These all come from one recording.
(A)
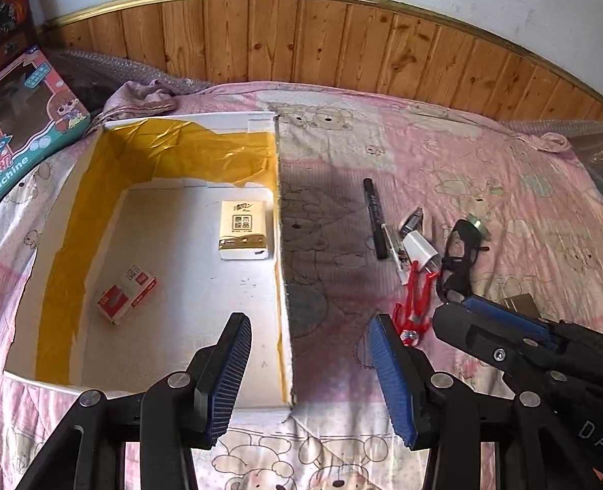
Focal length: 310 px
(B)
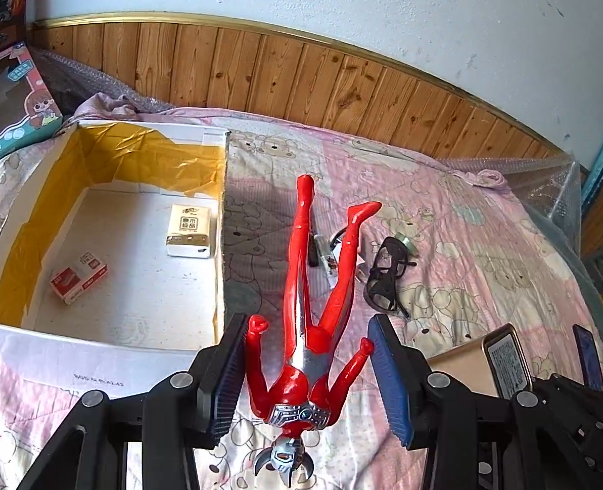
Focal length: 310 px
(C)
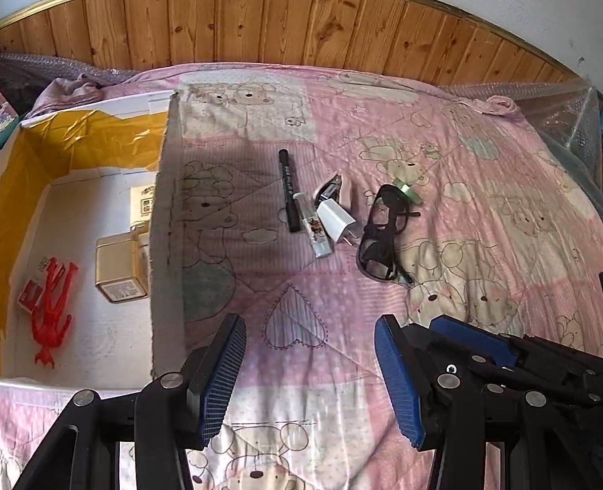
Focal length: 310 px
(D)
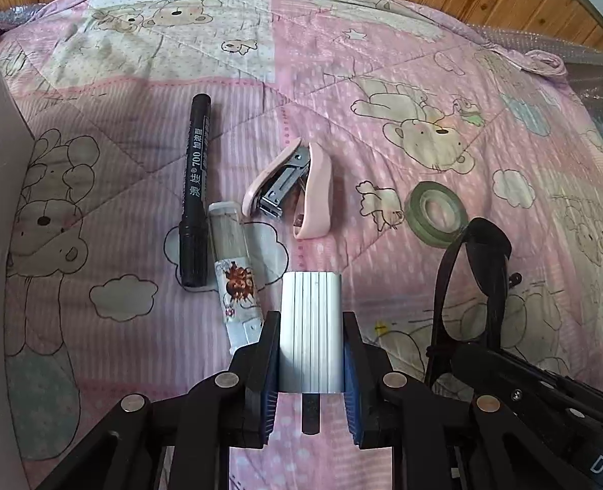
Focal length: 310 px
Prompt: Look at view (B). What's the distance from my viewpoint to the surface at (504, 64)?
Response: Looks like 56.7 cm.

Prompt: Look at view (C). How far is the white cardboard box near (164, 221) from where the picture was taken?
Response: Around 22.6 cm.

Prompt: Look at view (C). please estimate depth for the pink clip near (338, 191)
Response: Somewhere near 38.7 cm.

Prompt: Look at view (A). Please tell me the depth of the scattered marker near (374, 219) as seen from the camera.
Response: About 39.4 cm.

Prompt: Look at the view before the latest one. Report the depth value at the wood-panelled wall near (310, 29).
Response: The depth is 50.4 cm.

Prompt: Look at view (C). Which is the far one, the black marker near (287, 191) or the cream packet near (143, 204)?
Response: The more distant is the black marker.

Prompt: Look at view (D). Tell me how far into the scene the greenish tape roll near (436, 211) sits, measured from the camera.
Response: Estimated at 20.1 cm.

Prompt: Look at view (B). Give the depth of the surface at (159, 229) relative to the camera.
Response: The depth is 38.9 cm.

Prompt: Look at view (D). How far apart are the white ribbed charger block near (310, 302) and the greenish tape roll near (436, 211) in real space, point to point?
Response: Close to 14.1 cm.

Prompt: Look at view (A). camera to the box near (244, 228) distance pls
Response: Maybe 34.9 cm.

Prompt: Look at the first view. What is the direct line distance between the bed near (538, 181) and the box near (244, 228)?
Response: Somewhere around 61.7 cm.

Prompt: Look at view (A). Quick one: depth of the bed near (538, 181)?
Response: Approximately 52.4 cm.

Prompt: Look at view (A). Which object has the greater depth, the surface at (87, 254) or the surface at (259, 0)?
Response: The surface at (259, 0), I'd say.

